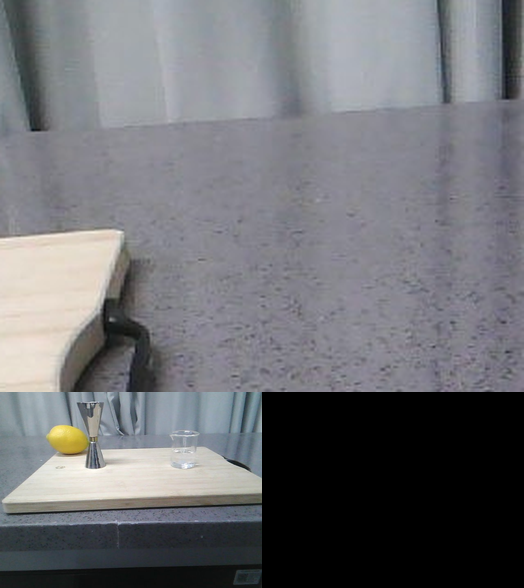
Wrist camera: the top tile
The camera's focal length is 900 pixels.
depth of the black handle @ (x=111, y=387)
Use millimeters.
I'd estimate 342 mm.
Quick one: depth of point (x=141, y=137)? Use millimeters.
I'd say 724 mm.
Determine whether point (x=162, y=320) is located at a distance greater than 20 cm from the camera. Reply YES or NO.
YES.
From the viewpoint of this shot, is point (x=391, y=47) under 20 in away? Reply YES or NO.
NO.
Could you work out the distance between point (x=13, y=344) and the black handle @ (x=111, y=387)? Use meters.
My estimate is 0.039 m.
